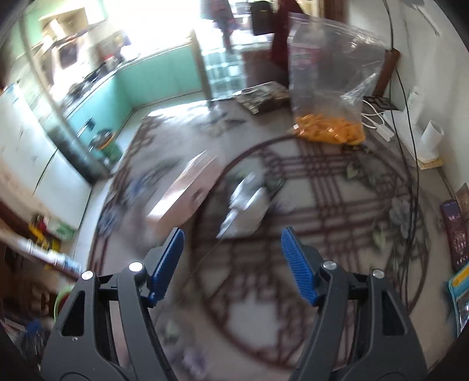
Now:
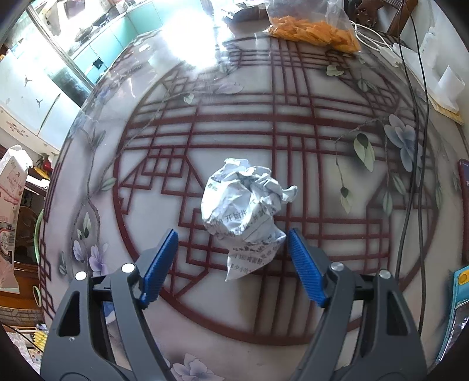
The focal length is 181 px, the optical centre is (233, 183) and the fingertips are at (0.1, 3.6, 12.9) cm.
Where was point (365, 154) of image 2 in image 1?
[380, 240]
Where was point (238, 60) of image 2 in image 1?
[280, 171]
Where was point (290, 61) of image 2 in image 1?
[320, 168]
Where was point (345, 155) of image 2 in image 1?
[368, 246]
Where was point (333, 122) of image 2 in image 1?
[360, 223]
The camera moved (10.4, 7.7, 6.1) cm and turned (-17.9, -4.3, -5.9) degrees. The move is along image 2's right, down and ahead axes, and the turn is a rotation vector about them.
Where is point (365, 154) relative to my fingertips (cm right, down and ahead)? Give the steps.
Same point in image 1: (380, 240)
Lens distortion: too large to triangulate
Depth by eye: about 14.4 cm
Right of the camera: about 13.3 cm
Down from the camera: about -2.9 cm
From the fingertips = (right, down, depth) - fingertips = (13.3, -2.9, 14.4) - (0.1, 3.6, 12.9) = (13.2, -6.5, 1.5) cm
If I closed now, would that point be between the fingertips? no
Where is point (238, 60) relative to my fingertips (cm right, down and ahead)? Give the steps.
Same point in image 1: (280, 171)
Lens distortion: large, but it has little effect on this depth
With the camera's turn undone = (280, 171) rotated by (17.9, 4.3, 5.9) degrees = (303, 116)
Shift in x = 303 - 238 = 65 px
Pixels from centre = 303 - 233 = 70 px
Depth = (focal length * move right - pixels from centre * move ahead) / shift = (181 * 10.4 - 70 * 6.1) / 65 = (1882.4 - 427) / 65 = 1455.4 / 65 = 22.4 cm
Right of the camera: about 0.8 cm
Down from the camera: about -18.5 cm
From the fingertips = (right, down, depth) - fingertips = (0.8, -18.5, 22.4) - (0.1, 3.6, 12.9) = (0.7, -22.1, 9.5) cm
If I closed now, would that point be between the fingertips? no
